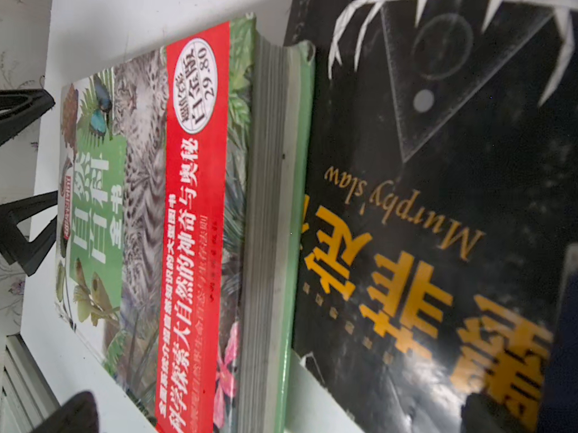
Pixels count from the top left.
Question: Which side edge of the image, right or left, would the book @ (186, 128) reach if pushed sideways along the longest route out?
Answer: right

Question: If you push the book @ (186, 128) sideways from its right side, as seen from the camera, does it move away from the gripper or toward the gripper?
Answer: away from the gripper

